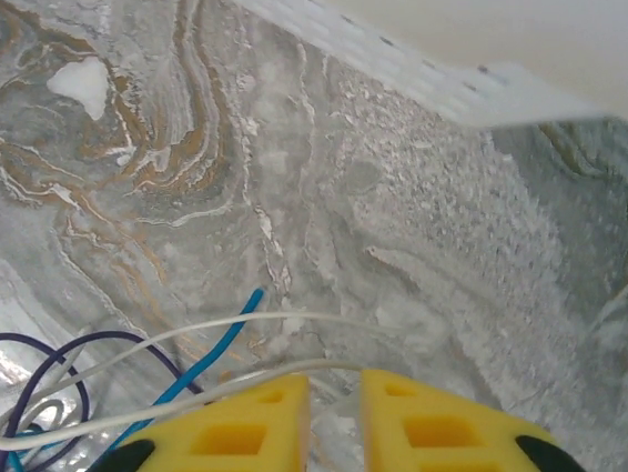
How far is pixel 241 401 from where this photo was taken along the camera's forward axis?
7.8 centimetres

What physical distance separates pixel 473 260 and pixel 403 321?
31 millimetres

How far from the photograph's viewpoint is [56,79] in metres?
0.145

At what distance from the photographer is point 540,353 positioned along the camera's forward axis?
0.138m

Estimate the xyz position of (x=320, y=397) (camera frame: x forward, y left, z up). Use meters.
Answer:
(0.137, -0.002, -0.051)

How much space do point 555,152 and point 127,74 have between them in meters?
0.147

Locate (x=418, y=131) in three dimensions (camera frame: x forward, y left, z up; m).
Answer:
(0.145, -0.035, 0.035)

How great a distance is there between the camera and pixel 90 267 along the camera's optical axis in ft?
0.459

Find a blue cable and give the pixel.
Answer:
(235, 325)

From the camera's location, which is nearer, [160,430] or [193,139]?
[160,430]

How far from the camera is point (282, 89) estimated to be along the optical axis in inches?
5.72

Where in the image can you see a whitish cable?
(269, 317)

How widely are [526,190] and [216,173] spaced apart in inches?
4.08

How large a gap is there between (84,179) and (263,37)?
0.076 metres

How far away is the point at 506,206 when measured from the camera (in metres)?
0.143

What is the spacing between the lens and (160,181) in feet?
0.467

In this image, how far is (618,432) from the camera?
0.136 m
